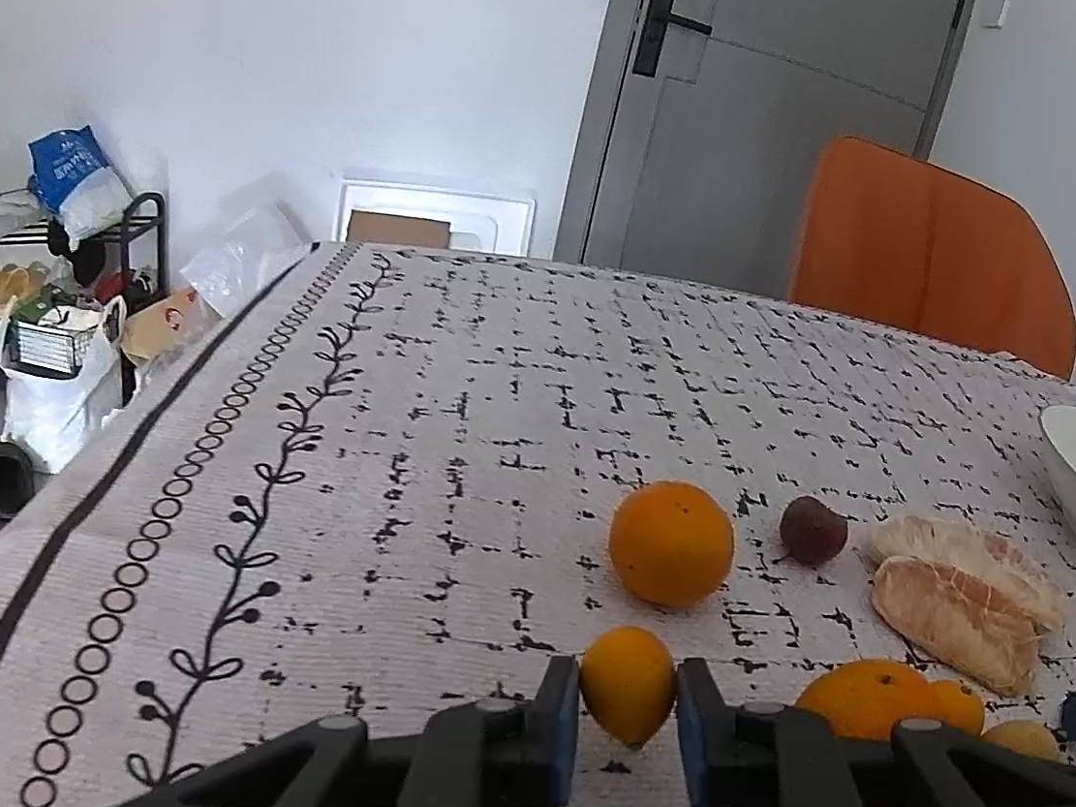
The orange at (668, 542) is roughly 37mm across.
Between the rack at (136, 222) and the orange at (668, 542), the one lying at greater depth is the rack.
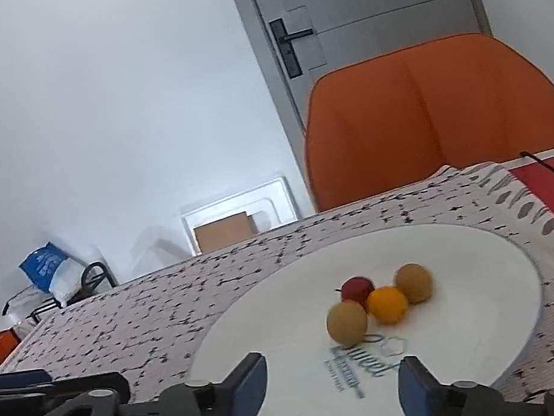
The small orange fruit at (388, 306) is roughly 24mm across.
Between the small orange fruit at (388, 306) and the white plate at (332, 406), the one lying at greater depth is the small orange fruit.
